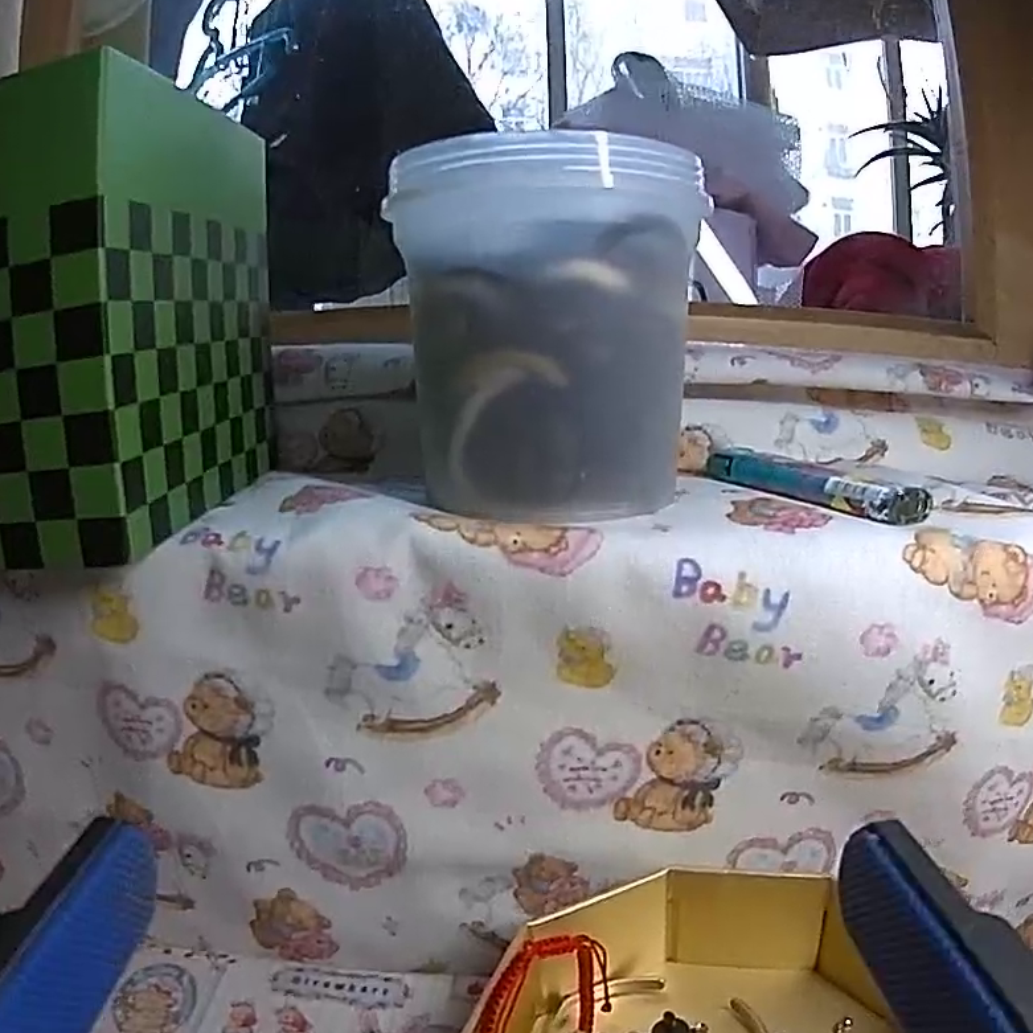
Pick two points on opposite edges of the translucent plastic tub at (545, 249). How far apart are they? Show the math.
Physical size ≈ 7.6 cm
Edge pixels: (413, 326), (684, 326)
Size in pixels = 684 − 413 = 271 px
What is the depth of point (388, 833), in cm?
22.8
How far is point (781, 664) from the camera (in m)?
0.201
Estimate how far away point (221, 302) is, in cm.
23.9
